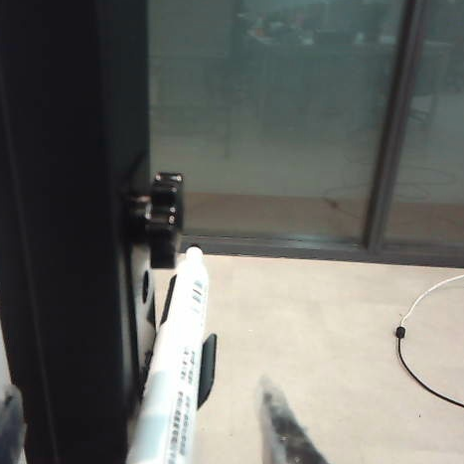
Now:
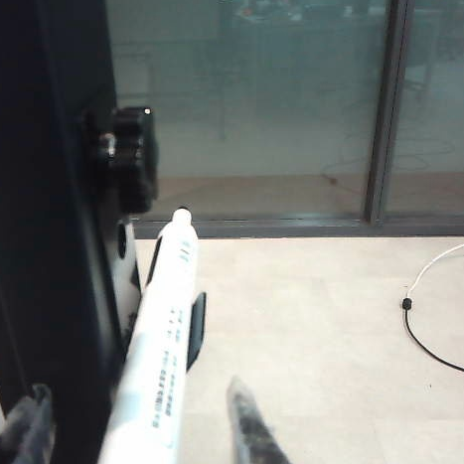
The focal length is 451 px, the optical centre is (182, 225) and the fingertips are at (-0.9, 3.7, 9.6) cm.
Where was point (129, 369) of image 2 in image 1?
[146, 408]
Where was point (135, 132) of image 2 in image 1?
[170, 201]
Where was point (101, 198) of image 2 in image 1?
[133, 248]
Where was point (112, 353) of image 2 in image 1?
[131, 391]
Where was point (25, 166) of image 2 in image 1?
[75, 226]
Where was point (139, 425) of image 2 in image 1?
[157, 463]
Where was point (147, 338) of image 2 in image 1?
[163, 378]
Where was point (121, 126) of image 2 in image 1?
[158, 194]
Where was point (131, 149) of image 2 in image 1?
[165, 216]
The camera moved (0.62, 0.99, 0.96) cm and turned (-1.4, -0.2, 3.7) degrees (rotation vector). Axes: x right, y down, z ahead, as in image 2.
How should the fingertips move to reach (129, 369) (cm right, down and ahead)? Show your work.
Match in image 1: (146, 408)
Lens distortion: small
Without the rotation = (146, 408) rotated by (1.4, 0.2, -3.7) degrees = (159, 397)
Shift in x = 159 − 129 = 30 px
Pixels from centre = 159 − 182 = -23 px
Depth = (focal length × move right − pixels from centre × move ahead) ÷ shift = (451 × 0.62 − (-23) × 0.96) ÷ 30 = (279.62 − (-22.08)) ÷ 30 = 301.7 ÷ 30 = 10.1 cm
Right of the camera = (x − centre x) × depth ÷ focal length = (129 − 182) × 10.1 ÷ 451 = -1.2 cm
Down from the camera = (y − centre y) × depth ÷ focal length = (369 − 225) × 10.1 ÷ 451 = 3.2 cm
From the fingertips = (right, down, depth) − fingertips = (-1.2, 3.2, 10.1) − (-0.9, 3.7, 9.6) = (-0.3, -0.5, 0.5) cm
Between the fingers? maybe
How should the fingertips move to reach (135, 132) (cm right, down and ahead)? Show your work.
Match in image 1: (170, 201)
Lens distortion: small
Without the rotation = (170, 201) rotated by (1.4, 0.2, -3.7) degrees = (170, 191)
Shift in y = 191 − 132 = 59 px
Pixels from centre = 191 − 225 = -34 px
Depth = (focal length × move down − pixels from centre × move ahead) ÷ shift = (451 × 0.99 − (-34) × 0.96) ÷ 59 = (446.49 − (-32.64)) ÷ 59 = 479.13 ÷ 59 = 8.1 cm
Right of the camera = (x − centre x) × depth ÷ focal length = (135 − 182) × 8.1 ÷ 451 = -0.8 cm
Down from the camera = (y − centre y) × depth ÷ focal length = (132 − 225) × 8.1 ÷ 451 = -1.7 cm
From the fingertips = (right, down, depth) − fingertips = (-0.8, -1.7, 8.1) − (-0.9, 3.7, 9.6) = (0.1, -5.4, -1.5) cm
Between the fingers? no
